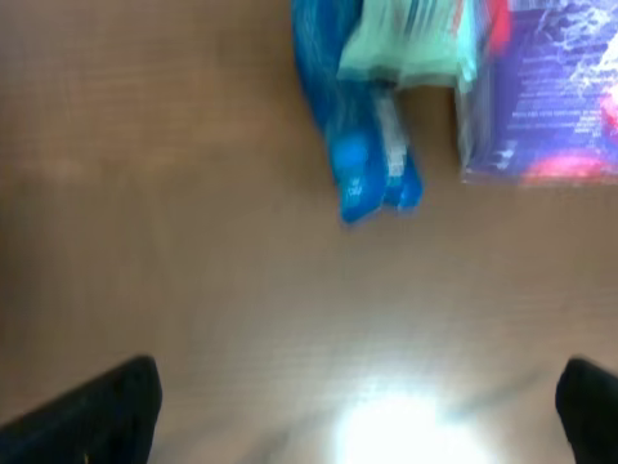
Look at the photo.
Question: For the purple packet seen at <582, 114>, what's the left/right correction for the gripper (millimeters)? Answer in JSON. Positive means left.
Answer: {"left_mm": -121}

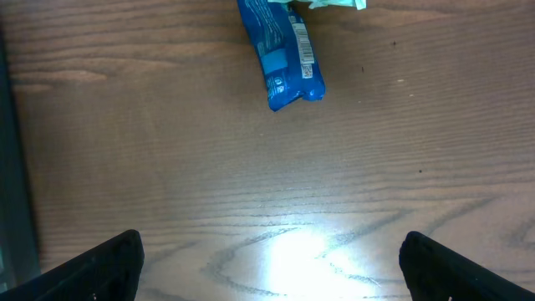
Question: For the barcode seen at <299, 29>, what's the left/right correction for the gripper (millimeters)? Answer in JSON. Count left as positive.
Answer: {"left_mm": -26}

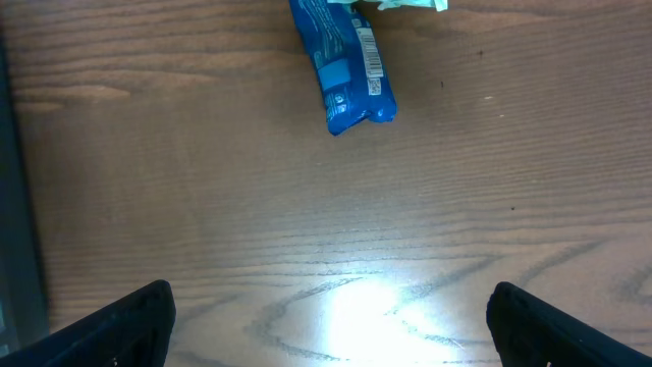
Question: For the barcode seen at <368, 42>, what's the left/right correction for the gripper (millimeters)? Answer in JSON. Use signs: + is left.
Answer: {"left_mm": -28}

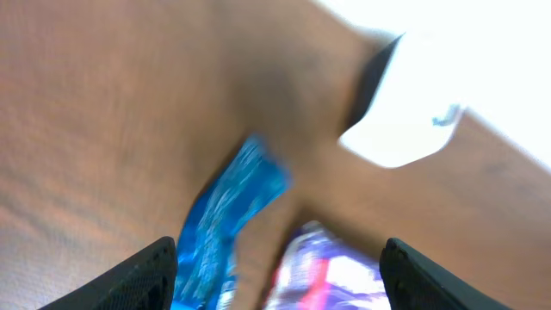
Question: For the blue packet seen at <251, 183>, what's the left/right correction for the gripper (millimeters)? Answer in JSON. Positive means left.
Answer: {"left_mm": 25}

